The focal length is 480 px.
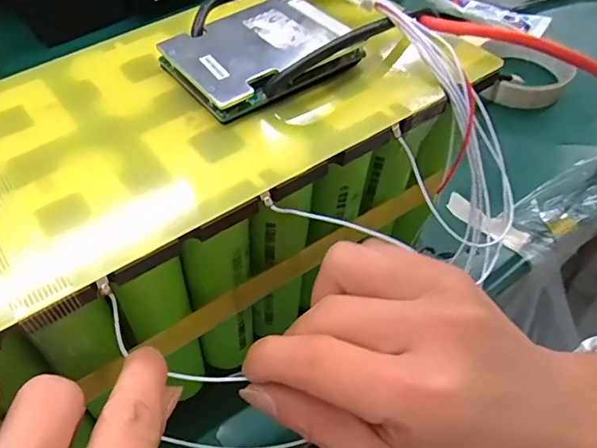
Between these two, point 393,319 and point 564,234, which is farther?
point 564,234

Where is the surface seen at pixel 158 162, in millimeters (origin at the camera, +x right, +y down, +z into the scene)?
(-58, -25, 195)

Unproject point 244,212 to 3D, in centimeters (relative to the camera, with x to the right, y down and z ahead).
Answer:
(-2.1, -0.4, 18.3)

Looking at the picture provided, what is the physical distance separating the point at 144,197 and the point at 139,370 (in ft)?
0.21

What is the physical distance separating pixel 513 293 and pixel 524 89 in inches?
7.27

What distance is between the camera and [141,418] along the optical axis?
0.14m

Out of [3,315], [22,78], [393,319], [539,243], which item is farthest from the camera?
[539,243]

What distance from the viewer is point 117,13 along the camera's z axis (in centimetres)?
53.9

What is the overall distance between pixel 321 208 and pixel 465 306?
3.35 inches

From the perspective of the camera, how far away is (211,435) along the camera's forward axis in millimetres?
258

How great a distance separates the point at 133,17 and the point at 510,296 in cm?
47.9

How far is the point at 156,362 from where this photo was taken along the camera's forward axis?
0.548 feet

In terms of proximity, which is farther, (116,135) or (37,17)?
(37,17)

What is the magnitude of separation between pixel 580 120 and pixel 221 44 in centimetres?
36.1

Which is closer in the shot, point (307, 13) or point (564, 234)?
point (307, 13)

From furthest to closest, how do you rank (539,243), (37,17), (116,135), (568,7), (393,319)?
1. (568,7)
2. (37,17)
3. (539,243)
4. (116,135)
5. (393,319)

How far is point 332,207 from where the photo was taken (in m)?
0.23

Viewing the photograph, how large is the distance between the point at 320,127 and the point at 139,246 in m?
0.09

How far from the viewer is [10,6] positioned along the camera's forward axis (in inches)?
21.07

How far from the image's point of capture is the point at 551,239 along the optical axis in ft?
1.20

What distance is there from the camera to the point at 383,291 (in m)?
0.18

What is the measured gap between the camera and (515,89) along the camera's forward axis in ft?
1.50

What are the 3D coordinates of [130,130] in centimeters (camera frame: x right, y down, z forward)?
(-7.4, -4.1, 20.7)
